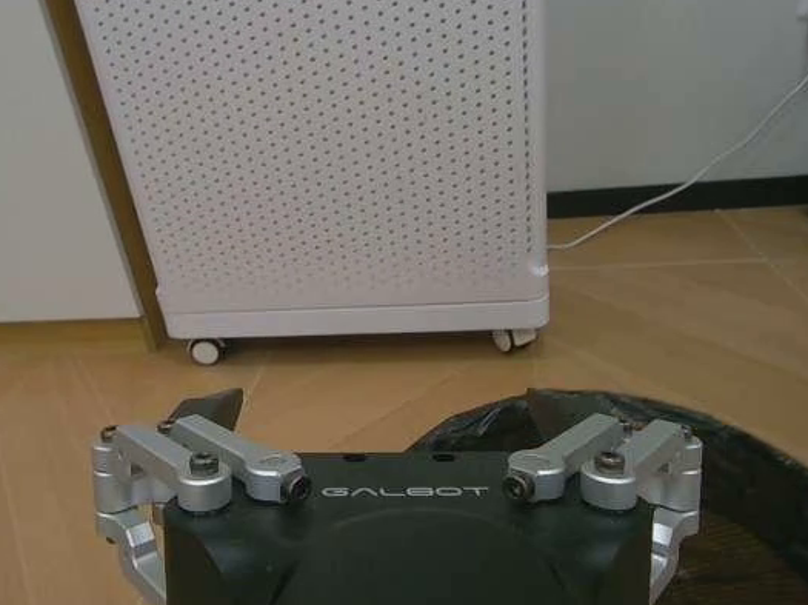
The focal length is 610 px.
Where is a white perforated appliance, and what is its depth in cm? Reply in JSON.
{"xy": [316, 51], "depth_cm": 70.6}
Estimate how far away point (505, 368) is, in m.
0.84
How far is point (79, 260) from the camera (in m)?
0.93
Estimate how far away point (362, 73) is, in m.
0.71
